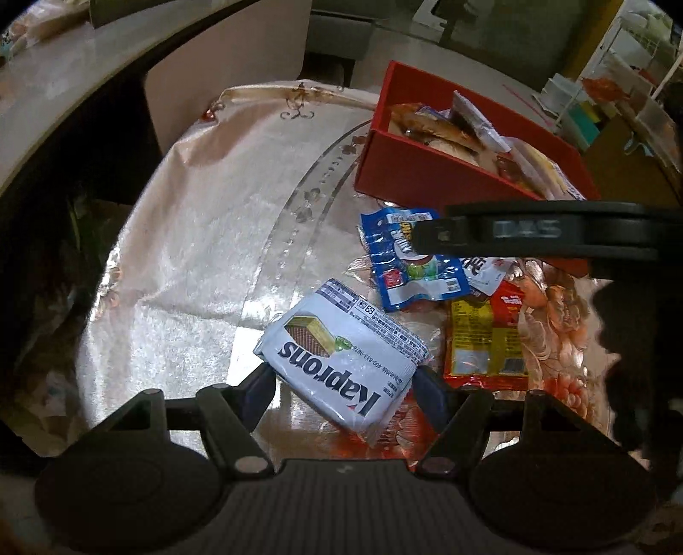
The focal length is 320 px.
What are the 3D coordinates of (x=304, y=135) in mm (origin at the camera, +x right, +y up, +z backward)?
(-41, 165, -298)

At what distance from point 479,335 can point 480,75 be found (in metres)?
1.61

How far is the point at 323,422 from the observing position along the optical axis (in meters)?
0.19

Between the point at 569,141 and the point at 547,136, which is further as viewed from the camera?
the point at 569,141

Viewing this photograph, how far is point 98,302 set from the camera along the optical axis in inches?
6.82

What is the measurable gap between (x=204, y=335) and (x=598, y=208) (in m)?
0.22

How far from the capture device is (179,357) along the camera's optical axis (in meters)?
0.19

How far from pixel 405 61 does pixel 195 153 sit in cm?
126.3

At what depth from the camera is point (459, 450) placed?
6.4 cm

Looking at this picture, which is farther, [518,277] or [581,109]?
[581,109]

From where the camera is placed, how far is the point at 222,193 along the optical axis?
0.802 ft

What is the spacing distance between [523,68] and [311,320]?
2044 millimetres

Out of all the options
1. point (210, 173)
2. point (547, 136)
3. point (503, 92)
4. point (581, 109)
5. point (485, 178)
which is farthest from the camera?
point (503, 92)

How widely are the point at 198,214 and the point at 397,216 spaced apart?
162 millimetres

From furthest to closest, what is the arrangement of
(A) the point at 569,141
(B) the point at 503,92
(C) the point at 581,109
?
(B) the point at 503,92 > (A) the point at 569,141 > (C) the point at 581,109

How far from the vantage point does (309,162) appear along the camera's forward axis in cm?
28.1

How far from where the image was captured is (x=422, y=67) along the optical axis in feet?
3.51

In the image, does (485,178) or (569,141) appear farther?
(569,141)

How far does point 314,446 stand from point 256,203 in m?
0.19

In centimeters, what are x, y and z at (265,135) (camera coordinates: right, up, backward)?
(-8.0, 16.2, -28.6)

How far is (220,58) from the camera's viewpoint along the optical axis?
0.27m

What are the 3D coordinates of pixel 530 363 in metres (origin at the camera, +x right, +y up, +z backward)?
(0.161, -0.059, -0.237)

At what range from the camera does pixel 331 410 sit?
13.1cm
